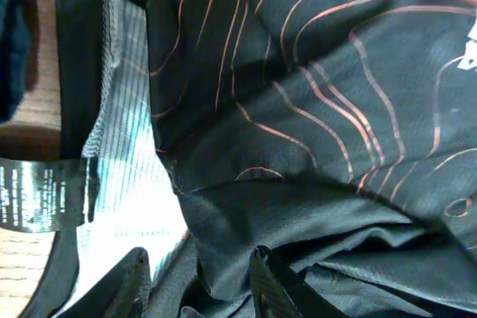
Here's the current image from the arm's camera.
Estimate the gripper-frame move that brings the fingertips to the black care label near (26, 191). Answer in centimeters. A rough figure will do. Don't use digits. six centimetres to the left, two centimetres up and two centimetres forward
